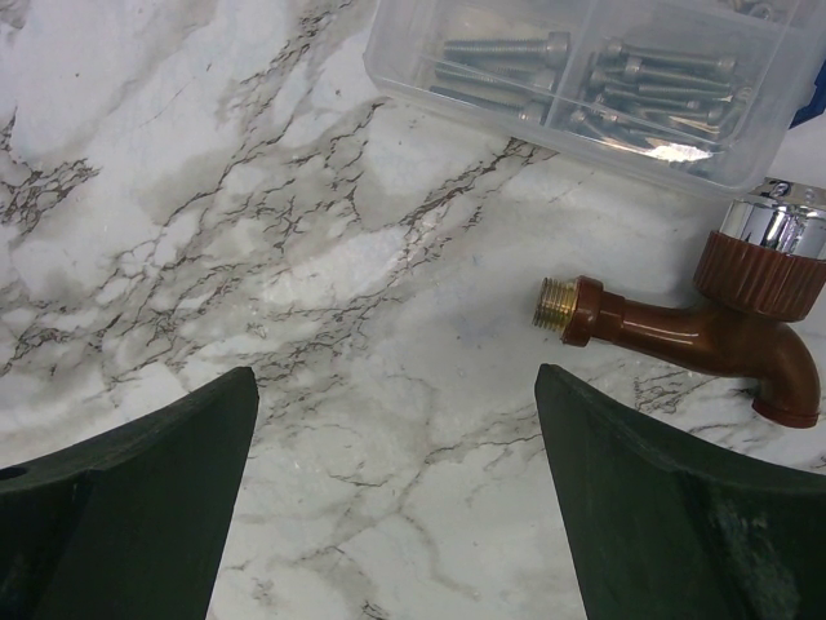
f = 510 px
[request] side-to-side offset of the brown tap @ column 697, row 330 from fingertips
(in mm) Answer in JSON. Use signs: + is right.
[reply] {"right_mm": 107}
